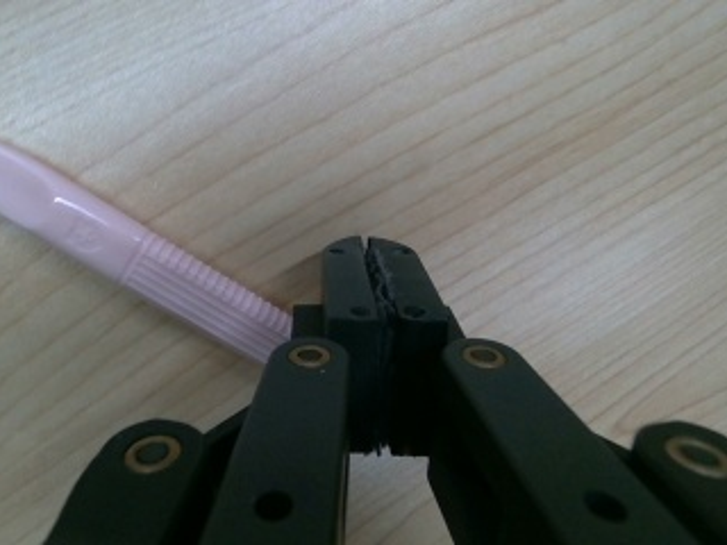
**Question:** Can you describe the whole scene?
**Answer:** A black gripper with brass-coloured rings at its joints reaches in from the bottom of the view, and its two fingers are together. Beneath it is a light surface with a wood-grain pattern. A long pink plastic object with a ridged part comes in from the left and is partly hidden behind the gripper.

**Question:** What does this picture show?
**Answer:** A black gripper with its jaws closed is above a pale wood-grain surface, with a pink plastic object with a ribbed section lying beside it.

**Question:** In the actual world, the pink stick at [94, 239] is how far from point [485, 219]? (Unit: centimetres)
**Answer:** 8cm

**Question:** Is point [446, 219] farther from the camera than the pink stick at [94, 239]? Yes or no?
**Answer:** Yes

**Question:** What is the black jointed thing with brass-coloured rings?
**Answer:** It is a two-fingered gripper.

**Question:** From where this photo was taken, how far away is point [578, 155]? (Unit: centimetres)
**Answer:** 12cm

